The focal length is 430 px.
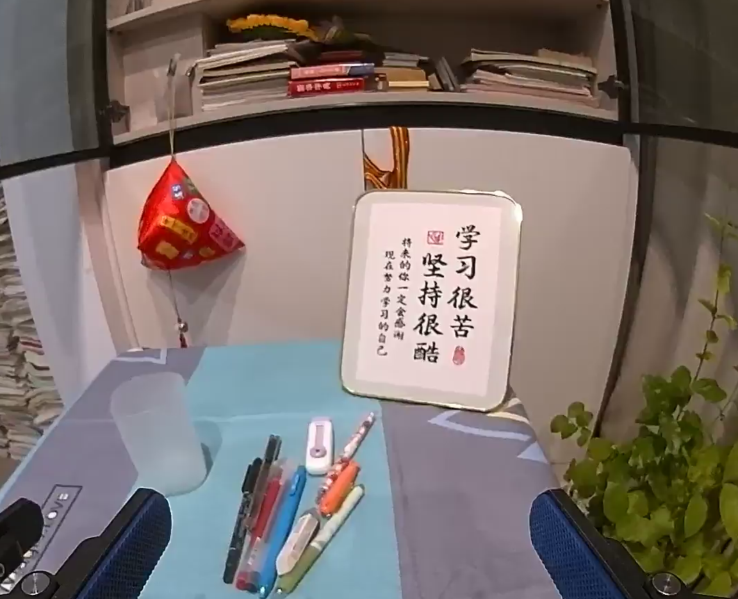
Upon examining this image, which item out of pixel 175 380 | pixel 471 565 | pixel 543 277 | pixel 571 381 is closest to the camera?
pixel 471 565

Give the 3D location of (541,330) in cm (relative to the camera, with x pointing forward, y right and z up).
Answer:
(83.5, 35.7, -5.5)

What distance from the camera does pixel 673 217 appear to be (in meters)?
0.694

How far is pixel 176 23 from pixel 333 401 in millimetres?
832

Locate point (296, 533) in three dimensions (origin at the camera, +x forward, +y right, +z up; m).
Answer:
(0.287, -0.055, -0.176)

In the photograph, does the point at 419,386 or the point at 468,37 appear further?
the point at 468,37

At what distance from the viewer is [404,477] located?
35.9 centimetres

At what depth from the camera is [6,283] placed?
0.825 m

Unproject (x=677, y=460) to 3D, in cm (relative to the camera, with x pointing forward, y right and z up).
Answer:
(45.1, 43.6, -20.2)

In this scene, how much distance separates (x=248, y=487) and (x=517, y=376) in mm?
682

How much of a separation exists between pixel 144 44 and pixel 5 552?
97.2 centimetres

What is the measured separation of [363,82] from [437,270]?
43.3 centimetres

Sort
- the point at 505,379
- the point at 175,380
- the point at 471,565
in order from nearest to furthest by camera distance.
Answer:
the point at 471,565
the point at 175,380
the point at 505,379

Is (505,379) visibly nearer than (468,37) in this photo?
Yes

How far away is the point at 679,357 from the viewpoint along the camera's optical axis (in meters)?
0.686

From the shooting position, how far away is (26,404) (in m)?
0.963

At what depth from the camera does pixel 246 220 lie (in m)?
0.766

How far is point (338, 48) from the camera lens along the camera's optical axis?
822mm

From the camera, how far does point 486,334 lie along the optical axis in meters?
0.452

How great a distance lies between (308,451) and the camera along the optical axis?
0.379 metres

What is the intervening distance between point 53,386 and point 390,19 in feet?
4.149

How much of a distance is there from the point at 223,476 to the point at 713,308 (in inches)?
23.60

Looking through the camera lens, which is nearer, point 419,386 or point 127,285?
point 419,386
